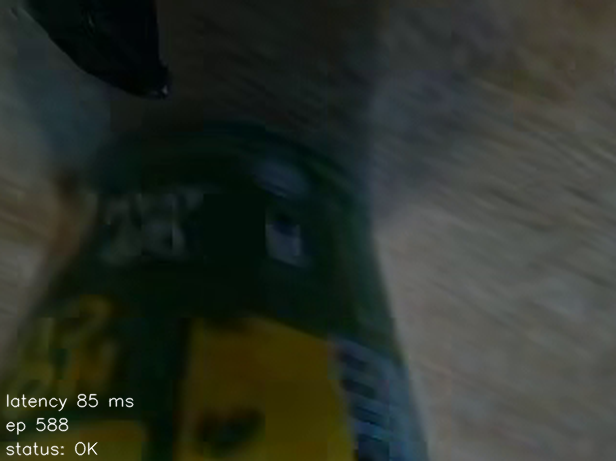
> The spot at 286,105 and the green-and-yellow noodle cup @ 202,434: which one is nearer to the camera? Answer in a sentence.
The green-and-yellow noodle cup @ 202,434 is the nearer one.
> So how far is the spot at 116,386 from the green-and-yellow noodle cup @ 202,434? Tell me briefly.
Approximately 1.4 centimetres.
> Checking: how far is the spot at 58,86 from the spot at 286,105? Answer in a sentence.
I'd say 4.5 centimetres.
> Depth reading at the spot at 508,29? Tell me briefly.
Somewhere near 14.6 centimetres.
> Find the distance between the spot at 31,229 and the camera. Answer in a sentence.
The camera is 17.9 centimetres from the spot at 31,229.
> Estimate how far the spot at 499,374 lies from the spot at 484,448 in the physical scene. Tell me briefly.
~4.2 centimetres
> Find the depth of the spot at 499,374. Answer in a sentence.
It's about 22.8 centimetres away.
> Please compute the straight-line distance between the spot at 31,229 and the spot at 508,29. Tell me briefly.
Straight line: 11.5 centimetres.
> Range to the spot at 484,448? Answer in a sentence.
I'd estimate 25.8 centimetres.
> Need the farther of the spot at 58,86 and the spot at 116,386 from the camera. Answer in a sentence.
The spot at 58,86 is deeper.
